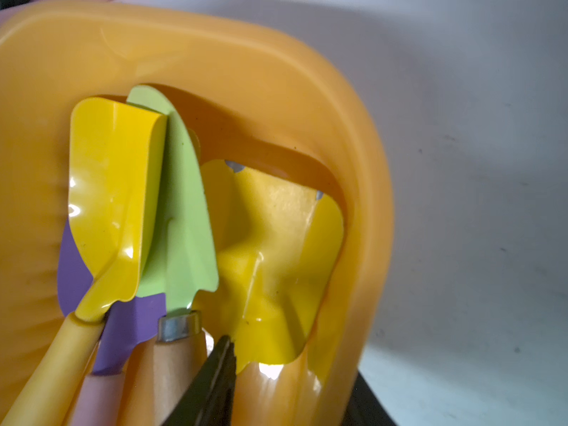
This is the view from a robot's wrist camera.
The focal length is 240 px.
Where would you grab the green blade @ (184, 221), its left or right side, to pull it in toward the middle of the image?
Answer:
right
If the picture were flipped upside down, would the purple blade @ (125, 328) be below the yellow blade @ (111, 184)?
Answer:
no
